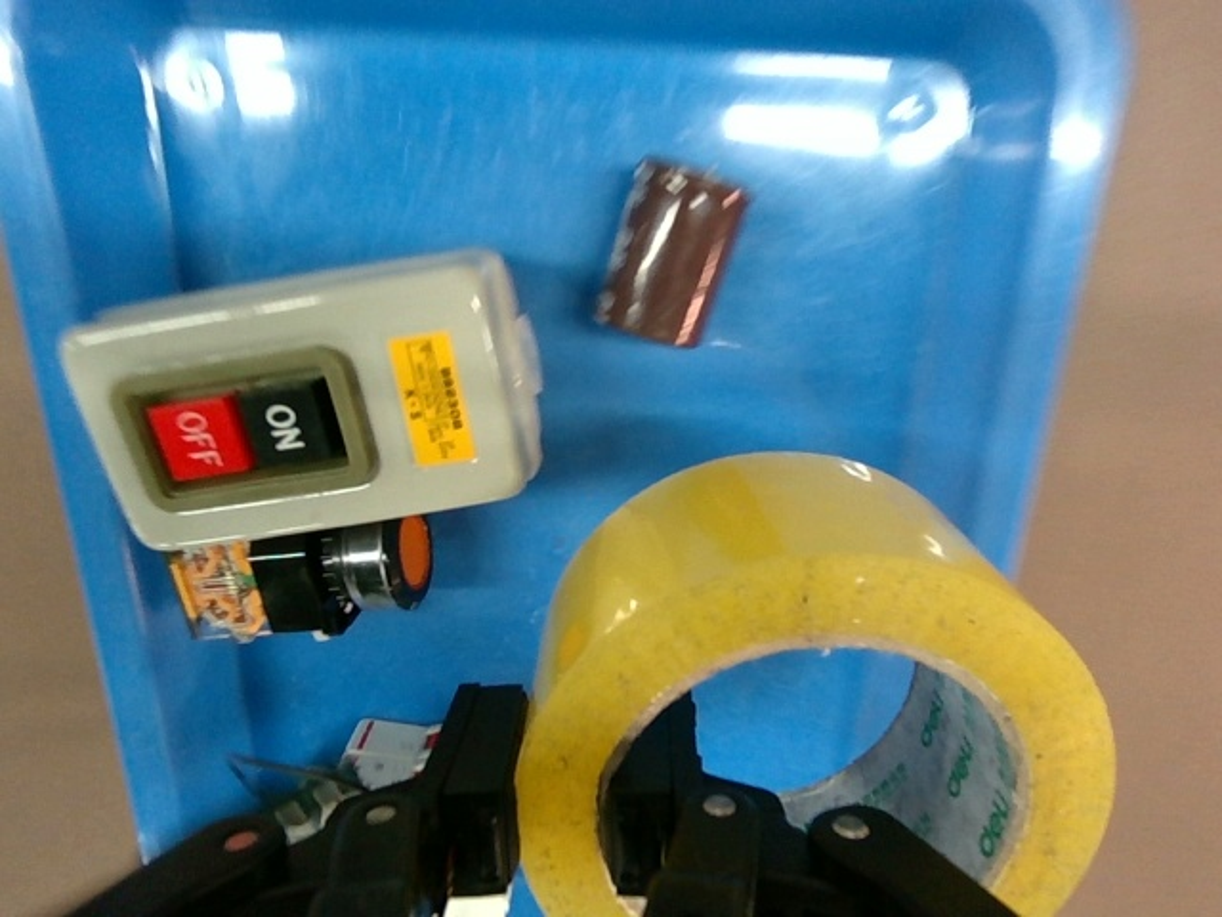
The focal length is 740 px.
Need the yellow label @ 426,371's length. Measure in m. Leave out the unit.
0.030

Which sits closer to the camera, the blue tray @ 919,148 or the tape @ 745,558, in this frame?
tape

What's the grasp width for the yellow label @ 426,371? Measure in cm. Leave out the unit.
1.4

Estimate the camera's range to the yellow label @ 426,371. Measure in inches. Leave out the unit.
6.6

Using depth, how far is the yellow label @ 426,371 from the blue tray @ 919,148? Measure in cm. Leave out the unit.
14.4

